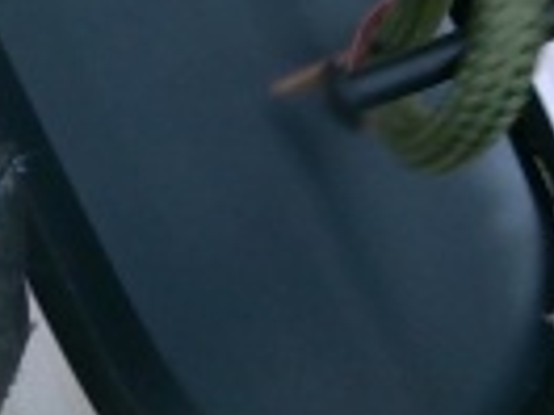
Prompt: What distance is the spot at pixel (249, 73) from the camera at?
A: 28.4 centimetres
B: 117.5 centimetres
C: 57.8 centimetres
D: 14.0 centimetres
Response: A

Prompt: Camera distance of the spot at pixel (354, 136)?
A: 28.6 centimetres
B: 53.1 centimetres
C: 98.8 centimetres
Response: A

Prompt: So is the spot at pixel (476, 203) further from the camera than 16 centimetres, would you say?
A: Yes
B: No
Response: A

